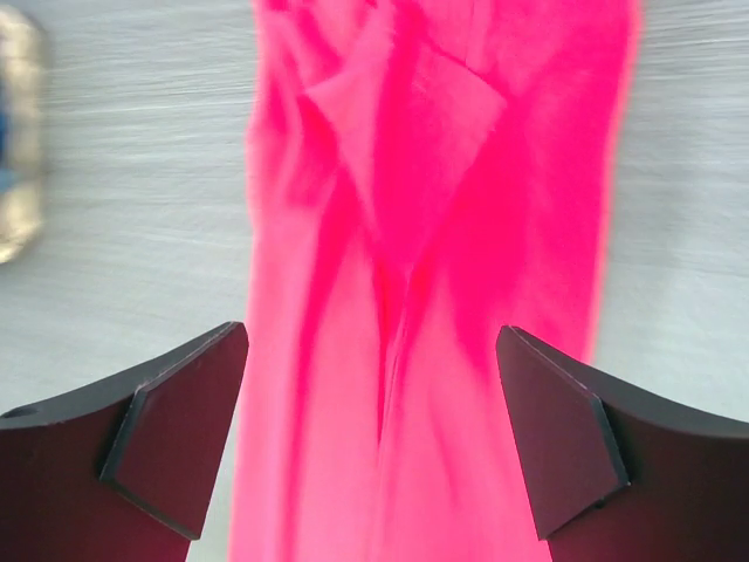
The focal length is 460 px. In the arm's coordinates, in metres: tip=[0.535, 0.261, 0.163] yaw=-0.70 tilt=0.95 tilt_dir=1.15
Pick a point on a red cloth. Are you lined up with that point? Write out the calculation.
Red cloth: at (430, 143)
Spot straight below the gripper: (455, 315)
Error right in the picture ≈ -0.013 m
Error up in the picture ≈ 0.104 m
Picture right, in the arm's axes = (cos(yaw), sin(yaw)) = (cos(-0.70), sin(-0.70)) = (0.765, -0.644)
Picture up, in the arm's axes = (-sin(yaw), cos(yaw)) = (0.644, 0.765)
Move = error right × picture right + error up × picture up = -0.013 × (0.765, -0.644) + 0.104 × (0.644, 0.765) = (0.057, 0.088) m
Goal = tip + move = (0.535, 0.261) + (0.057, 0.088) = (0.592, 0.349) m
Distance to move = √(0.057² + 0.088²) = 0.105 m
Lined up (within 0.02 m)? 0.105 ≥ 0.02, so no
